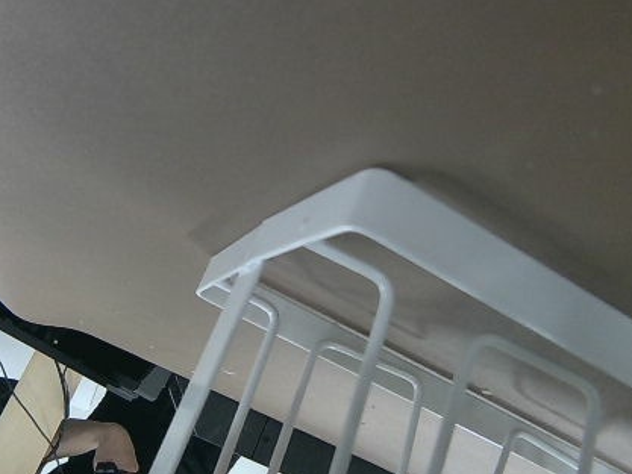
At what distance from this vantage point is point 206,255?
0.252 metres

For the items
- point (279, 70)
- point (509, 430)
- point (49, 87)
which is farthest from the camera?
point (509, 430)

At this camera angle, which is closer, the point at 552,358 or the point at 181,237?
the point at 552,358

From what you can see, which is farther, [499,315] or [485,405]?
[485,405]

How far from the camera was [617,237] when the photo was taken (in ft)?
0.436

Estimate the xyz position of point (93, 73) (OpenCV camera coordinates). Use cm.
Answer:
(-4.9, -3.6, 15.6)

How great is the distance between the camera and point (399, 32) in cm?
10.5

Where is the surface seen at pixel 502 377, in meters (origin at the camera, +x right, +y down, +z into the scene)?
(0.065, 0.050, 0.248)

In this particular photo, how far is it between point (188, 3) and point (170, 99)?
0.120ft

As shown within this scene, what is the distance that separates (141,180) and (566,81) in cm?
13.8

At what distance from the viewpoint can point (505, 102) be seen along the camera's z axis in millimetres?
110

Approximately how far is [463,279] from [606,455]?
7.69 inches

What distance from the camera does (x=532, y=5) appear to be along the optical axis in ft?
0.298

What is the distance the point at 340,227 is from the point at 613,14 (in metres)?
0.066

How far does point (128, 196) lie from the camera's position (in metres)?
0.226

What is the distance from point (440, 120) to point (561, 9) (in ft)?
0.111

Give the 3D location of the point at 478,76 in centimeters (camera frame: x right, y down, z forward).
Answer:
(2.4, -2.4, 10.7)

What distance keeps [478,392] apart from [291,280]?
0.097 metres

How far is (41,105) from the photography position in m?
0.184

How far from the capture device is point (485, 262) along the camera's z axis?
0.146 metres

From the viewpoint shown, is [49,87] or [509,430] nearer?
[49,87]

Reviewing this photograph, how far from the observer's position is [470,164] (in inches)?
5.12

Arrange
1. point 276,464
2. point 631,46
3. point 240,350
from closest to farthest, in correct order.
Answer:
1. point 631,46
2. point 276,464
3. point 240,350
